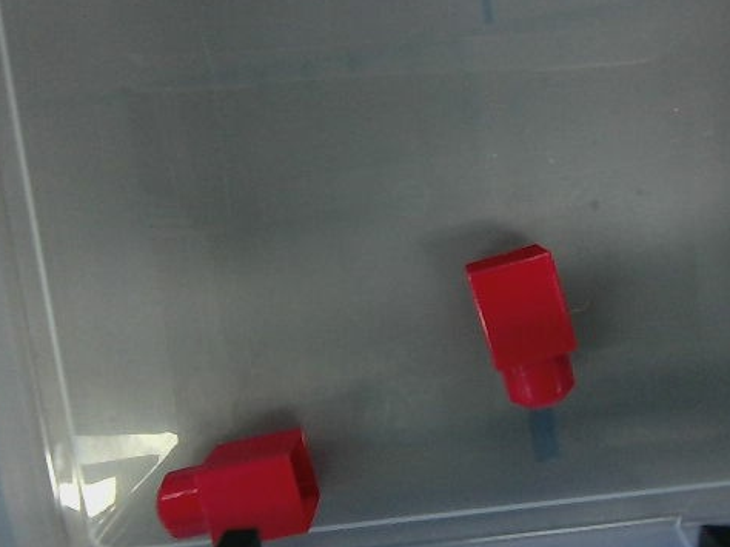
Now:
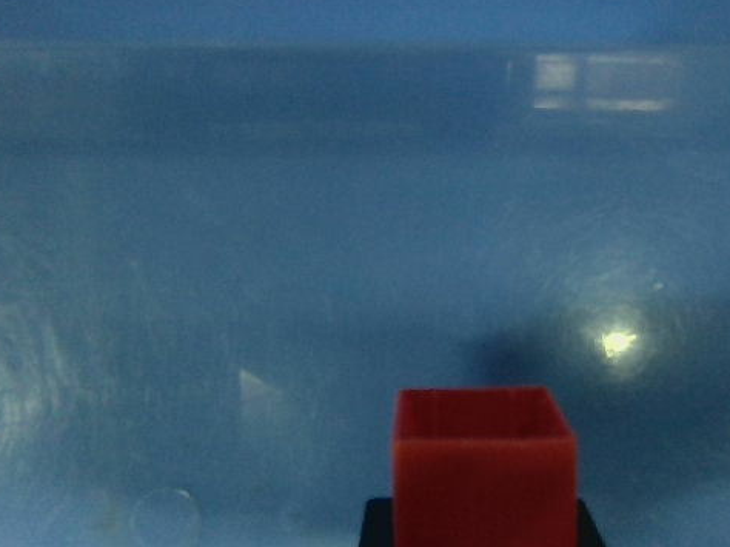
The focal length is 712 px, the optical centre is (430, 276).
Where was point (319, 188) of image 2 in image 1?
out of view
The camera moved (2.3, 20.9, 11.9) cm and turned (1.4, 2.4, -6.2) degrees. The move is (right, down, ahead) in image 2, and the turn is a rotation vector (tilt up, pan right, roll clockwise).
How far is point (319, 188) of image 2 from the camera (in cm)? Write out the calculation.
In image 1: out of view, so can't triangulate
Depth by eye ≈ 16.2 cm
